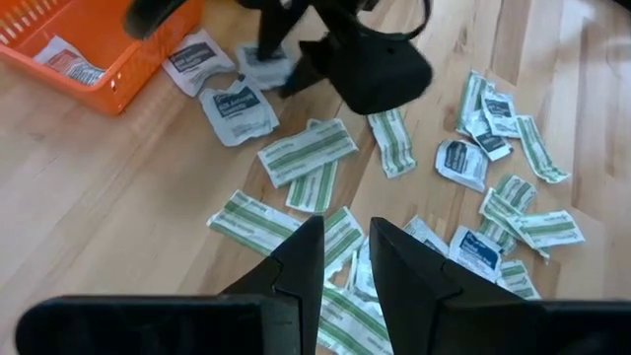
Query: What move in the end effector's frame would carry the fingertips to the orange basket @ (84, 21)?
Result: Left by 20 cm, then up by 9 cm, then forward by 19 cm.
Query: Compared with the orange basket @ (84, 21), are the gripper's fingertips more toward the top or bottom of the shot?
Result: Bottom.
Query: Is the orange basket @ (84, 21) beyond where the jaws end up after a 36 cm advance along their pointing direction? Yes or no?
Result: No.
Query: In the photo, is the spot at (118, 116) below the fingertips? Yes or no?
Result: No.
